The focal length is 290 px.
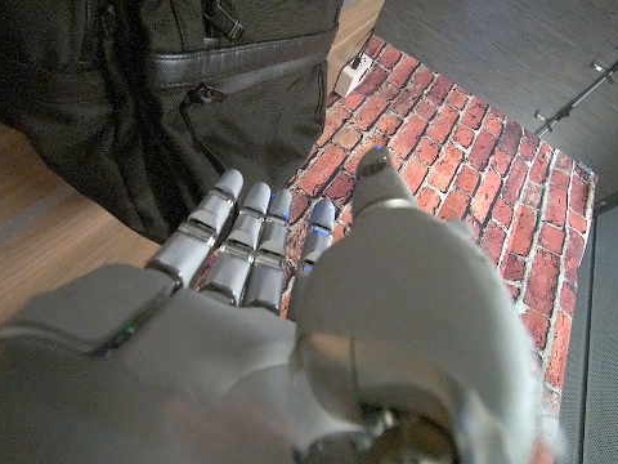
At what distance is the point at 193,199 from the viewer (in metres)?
0.23

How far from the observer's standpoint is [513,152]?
0.97m

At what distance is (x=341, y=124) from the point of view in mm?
869

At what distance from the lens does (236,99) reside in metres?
0.24

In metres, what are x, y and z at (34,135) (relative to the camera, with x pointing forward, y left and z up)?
(0.164, 0.167, 0.054)

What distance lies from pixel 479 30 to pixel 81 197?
207.3cm

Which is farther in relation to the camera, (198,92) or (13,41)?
(198,92)

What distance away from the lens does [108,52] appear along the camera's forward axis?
0.16 m

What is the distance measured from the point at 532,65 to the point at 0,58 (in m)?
2.18

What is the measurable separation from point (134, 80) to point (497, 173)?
99.7cm

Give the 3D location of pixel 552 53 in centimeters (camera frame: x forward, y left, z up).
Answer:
(159.9, -124.4, 84.3)

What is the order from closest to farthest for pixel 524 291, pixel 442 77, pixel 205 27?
1. pixel 205 27
2. pixel 524 291
3. pixel 442 77

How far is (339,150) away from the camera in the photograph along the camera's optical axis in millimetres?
810

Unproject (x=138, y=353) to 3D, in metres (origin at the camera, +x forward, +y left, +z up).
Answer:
(0.057, 0.036, -0.024)

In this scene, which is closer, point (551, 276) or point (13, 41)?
point (13, 41)

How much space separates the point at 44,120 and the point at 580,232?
3.799 feet

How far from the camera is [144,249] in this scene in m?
0.53

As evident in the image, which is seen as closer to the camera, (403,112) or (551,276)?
(551,276)

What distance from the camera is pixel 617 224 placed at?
1679mm

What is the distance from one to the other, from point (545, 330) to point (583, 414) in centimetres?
96.2

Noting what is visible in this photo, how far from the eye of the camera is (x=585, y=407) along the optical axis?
1274 mm

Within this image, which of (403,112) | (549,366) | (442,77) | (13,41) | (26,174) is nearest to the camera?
(13,41)

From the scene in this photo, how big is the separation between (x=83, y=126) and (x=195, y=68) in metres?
0.08
